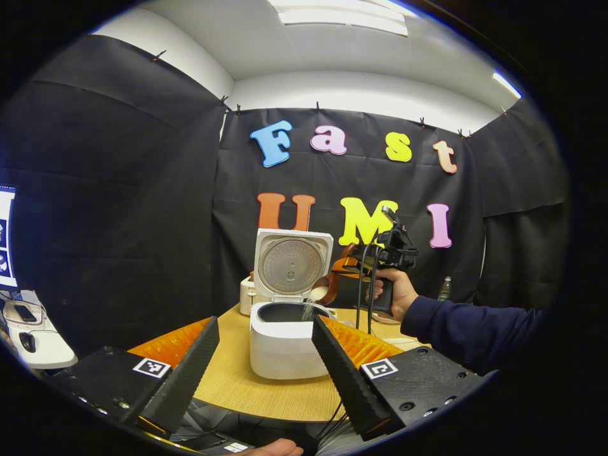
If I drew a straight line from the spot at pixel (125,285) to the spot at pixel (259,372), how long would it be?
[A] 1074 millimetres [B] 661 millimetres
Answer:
[B]
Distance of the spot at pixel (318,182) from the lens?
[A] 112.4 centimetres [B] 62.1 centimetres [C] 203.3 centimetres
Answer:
[A]
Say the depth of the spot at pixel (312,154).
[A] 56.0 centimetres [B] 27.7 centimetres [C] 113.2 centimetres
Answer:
[C]
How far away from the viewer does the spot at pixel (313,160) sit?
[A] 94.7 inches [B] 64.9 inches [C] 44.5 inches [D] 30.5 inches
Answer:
[C]
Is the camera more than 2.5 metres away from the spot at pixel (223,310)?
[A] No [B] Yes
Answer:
[A]
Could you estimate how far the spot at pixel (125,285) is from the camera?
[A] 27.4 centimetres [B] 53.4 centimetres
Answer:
[B]
